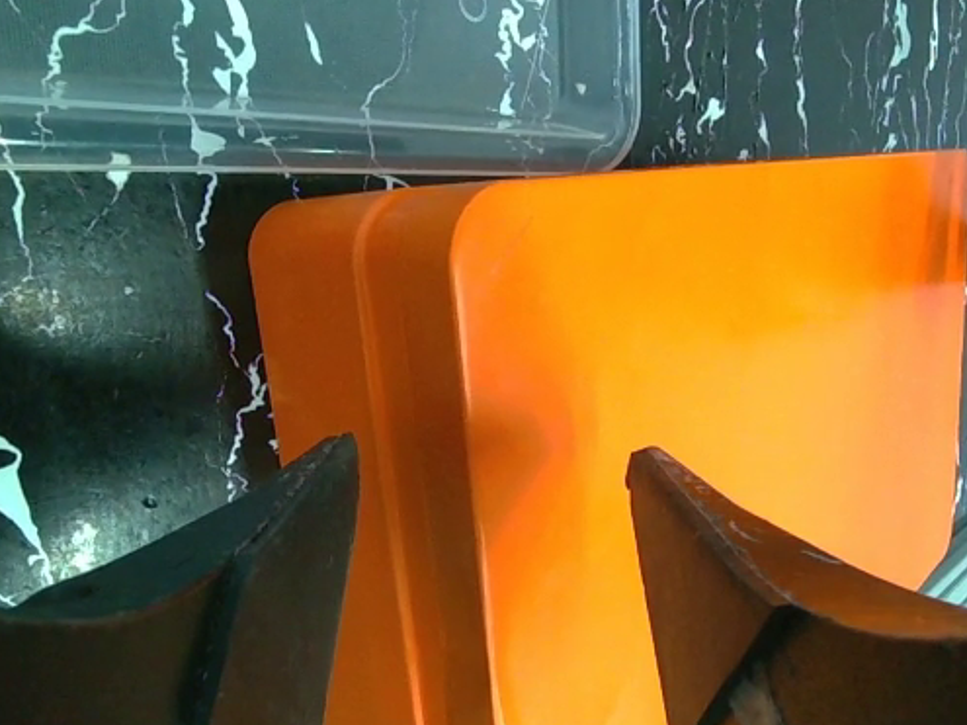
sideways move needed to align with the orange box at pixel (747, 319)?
67mm to the right
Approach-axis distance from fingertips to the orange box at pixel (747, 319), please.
65mm
